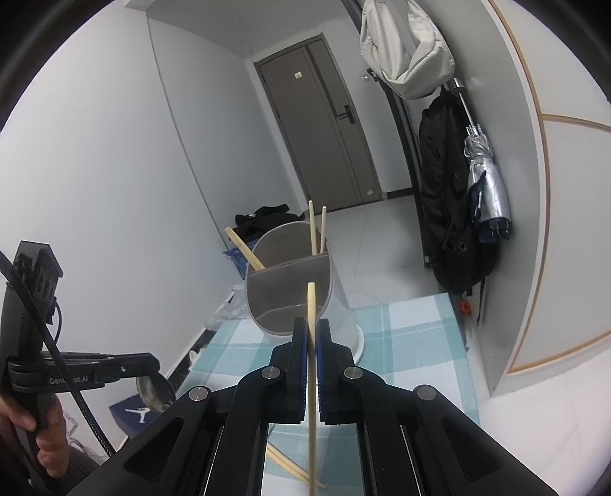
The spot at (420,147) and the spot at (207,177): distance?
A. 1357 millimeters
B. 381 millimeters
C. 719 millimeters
A
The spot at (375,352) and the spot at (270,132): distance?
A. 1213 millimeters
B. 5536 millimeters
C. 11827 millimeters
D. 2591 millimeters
D
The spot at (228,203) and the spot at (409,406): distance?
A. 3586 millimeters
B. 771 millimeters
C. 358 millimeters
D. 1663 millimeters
D
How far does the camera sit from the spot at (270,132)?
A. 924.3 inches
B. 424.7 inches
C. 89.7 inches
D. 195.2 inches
C
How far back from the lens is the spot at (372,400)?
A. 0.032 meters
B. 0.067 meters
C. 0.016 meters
B
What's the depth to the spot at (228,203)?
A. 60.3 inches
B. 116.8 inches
A
